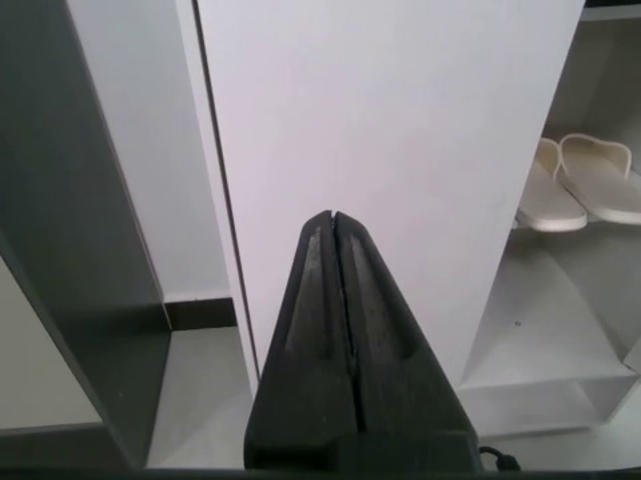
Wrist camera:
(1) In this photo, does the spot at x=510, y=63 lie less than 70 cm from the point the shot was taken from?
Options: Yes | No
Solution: Yes
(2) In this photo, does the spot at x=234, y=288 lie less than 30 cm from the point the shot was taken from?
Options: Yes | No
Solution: No
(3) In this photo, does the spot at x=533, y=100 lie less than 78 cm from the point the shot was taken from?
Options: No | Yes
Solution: Yes
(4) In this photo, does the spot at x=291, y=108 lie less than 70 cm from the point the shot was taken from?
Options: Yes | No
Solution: Yes
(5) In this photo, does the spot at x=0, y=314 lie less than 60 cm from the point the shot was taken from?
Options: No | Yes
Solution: Yes
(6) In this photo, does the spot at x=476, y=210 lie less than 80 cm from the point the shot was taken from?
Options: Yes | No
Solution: Yes
